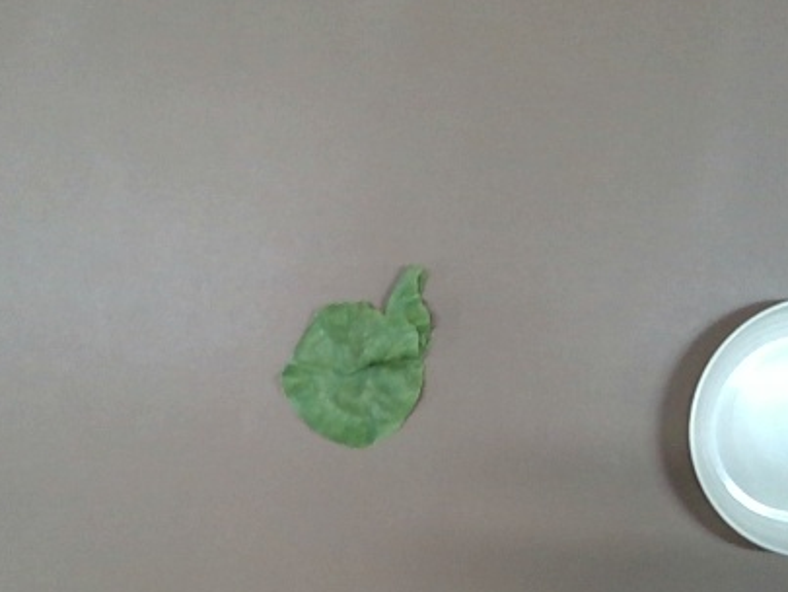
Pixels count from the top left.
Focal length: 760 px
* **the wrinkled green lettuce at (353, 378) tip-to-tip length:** 148 mm.
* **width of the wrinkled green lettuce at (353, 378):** 96 mm.
